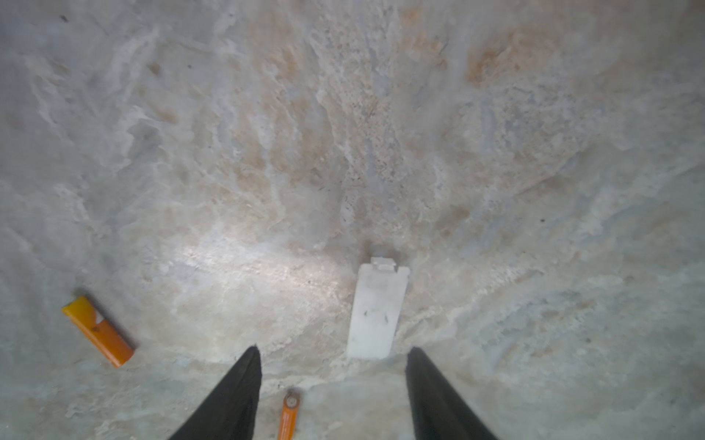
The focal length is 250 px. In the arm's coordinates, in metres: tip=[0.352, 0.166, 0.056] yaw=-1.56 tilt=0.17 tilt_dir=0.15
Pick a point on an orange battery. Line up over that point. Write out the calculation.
Orange battery: at (79, 310)
Going straight down, the gripper lands at: (333, 294)
Offset right in the image ≈ -0.137 m
Offset up in the image ≈ -0.008 m
Image right, in the arm's axes = (cos(yaw), sin(yaw)) = (cos(-1.56), sin(-1.56)) = (0.011, -1.000)
Image up, in the arm's axes = (-sin(yaw), cos(yaw)) = (1.000, 0.011)
Move = offset right × image right + offset up × image up = -0.137 × (0.011, -1.000) + (-0.008) × (1.000, 0.011) = (-0.010, 0.137) m
Target = tip + move = (0.352, 0.166) + (-0.010, 0.137) = (0.342, 0.303) m
Length of the move = √((-0.010)² + 0.137²) = 0.137 m
Lined up to begin with (within 0.02 m)? 0.137 ≥ 0.02, so no
